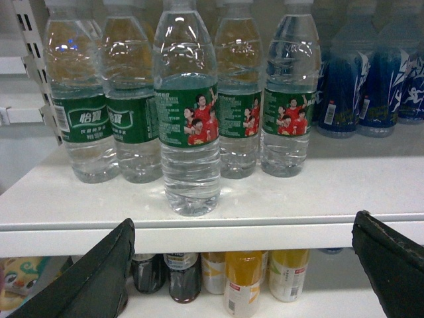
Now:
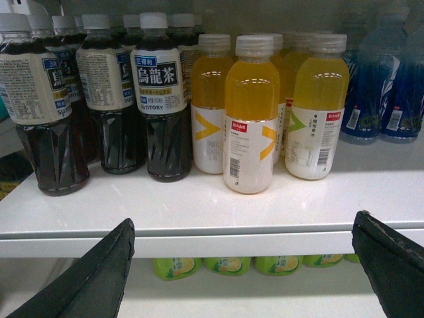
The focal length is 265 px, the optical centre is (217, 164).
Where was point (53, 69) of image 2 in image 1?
hidden
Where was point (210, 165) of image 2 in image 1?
[215, 293]
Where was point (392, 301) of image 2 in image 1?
on the gripper
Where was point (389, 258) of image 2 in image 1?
on the gripper
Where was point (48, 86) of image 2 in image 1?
hidden
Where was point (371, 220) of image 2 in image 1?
on the gripper
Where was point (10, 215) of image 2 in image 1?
out of view
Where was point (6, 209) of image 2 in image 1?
out of view
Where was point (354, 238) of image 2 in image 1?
on the gripper
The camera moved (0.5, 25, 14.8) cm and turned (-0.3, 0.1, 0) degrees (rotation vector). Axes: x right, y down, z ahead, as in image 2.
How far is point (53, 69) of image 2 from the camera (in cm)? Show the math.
Match in image 1: hidden, so can't triangulate
Depth by eye ~ 28.5 cm
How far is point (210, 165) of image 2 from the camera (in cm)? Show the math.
Match in image 1: (215, 293)
Lens distortion: small
Corrected for the turn = (215, 293) rotated by (0.3, -0.1, 0) degrees = (215, 291)
Parallax in y = 291 - 165 = 126 px
Pixels from centre = 291 - 164 = 127 px
Depth = (focal length * move down - pixels from centre * move ahead) / parallax = (265 * 25 - 127 * 14.8) / 126 = (6625 - 1879.6) / 126 = 4745.4 / 126 = 37.7 cm
